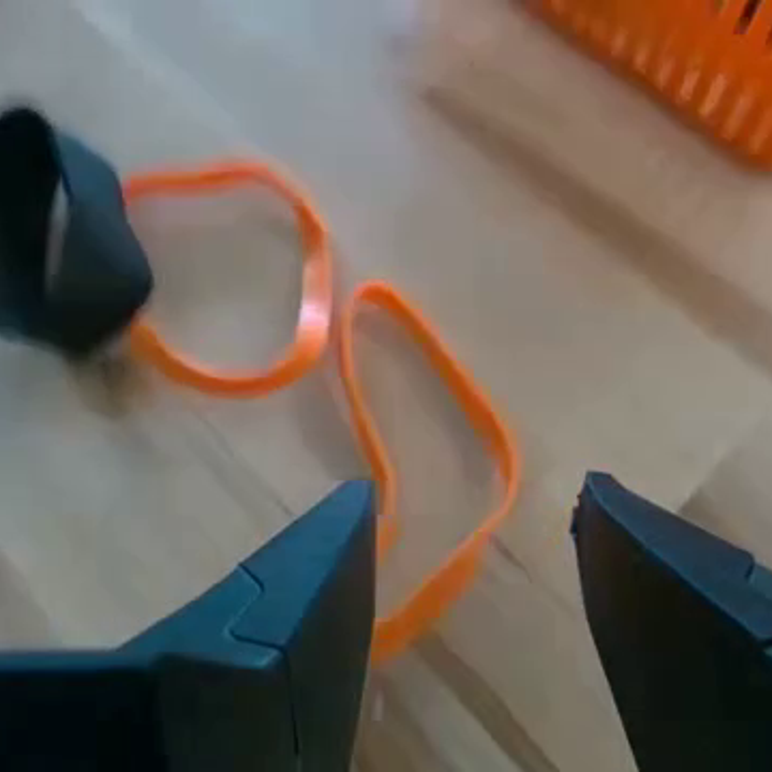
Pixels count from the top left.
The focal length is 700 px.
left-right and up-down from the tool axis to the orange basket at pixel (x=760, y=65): 61 mm right and 67 mm up.
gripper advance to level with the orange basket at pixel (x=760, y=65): 63 mm.
